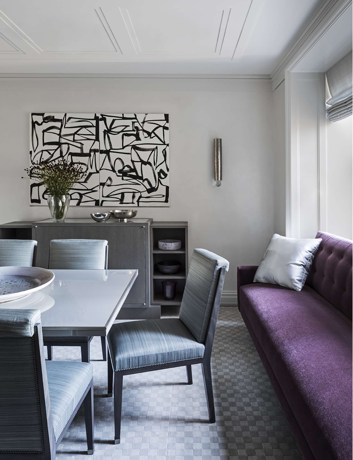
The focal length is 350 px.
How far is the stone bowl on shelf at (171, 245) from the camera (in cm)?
360.4
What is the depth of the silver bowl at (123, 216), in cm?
354.3
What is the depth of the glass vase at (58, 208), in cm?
348.8
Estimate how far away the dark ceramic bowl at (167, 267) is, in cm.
365.4
